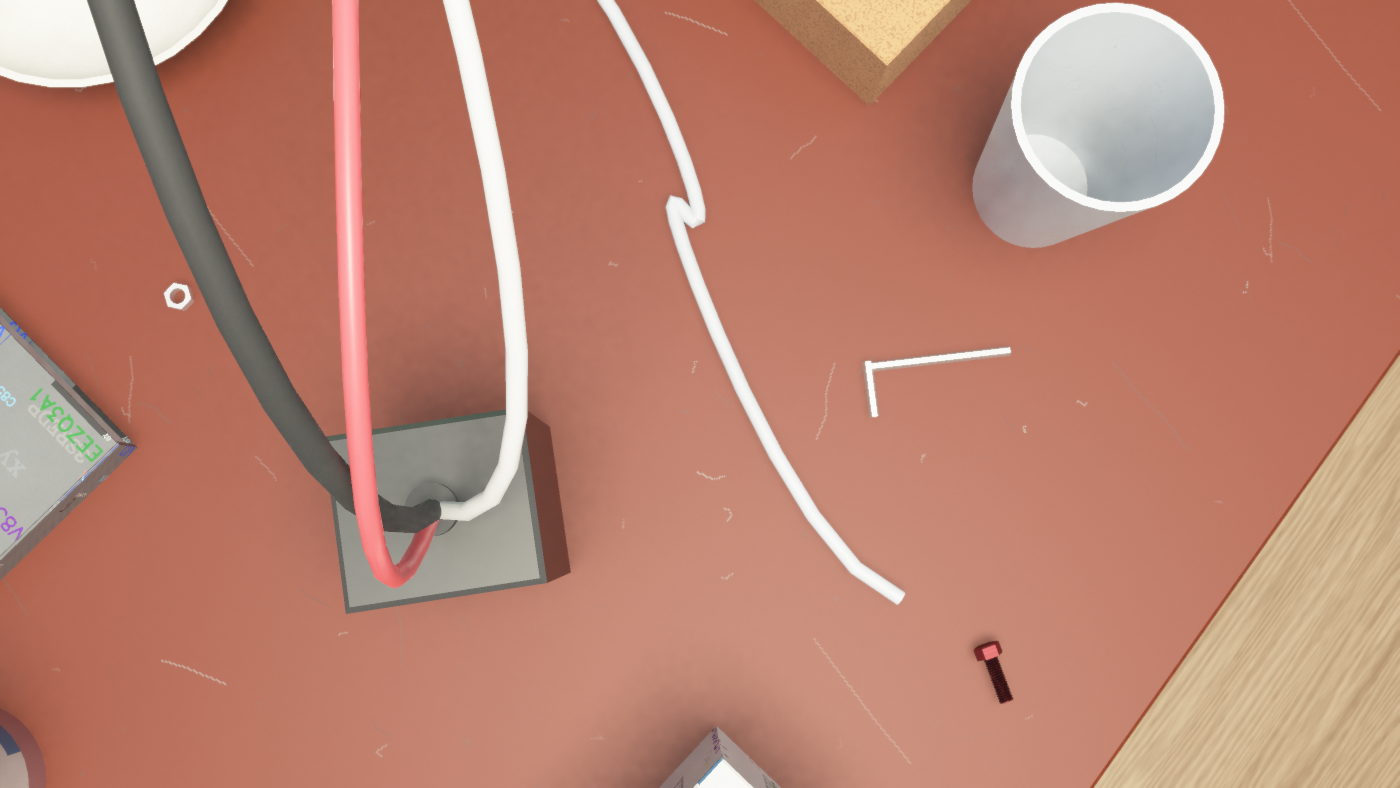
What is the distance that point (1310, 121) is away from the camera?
0.584 metres

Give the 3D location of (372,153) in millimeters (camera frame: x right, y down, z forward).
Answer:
(-134, -98, 578)

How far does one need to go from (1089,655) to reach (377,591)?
0.282 meters

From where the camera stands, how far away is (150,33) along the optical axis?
57.3 centimetres

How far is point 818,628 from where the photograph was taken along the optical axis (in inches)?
22.16

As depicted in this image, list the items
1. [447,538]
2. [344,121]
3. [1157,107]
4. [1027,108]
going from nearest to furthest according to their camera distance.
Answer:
[344,121], [447,538], [1157,107], [1027,108]

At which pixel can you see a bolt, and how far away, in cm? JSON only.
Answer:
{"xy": [994, 669], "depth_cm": 55.5}

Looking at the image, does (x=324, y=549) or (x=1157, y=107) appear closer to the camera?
(x=1157, y=107)

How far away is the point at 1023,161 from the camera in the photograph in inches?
18.48

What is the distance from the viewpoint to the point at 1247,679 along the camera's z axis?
1.466 meters

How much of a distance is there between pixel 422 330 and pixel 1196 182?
32.2 cm

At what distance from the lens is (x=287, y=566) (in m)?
0.563

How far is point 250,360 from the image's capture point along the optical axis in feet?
0.920

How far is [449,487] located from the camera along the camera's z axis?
1.523 feet

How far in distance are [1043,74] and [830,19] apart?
0.083 meters

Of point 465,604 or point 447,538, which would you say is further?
point 465,604

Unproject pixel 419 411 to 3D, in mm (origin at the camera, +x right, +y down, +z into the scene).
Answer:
(-113, 7, 569)

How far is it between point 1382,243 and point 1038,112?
15.7cm
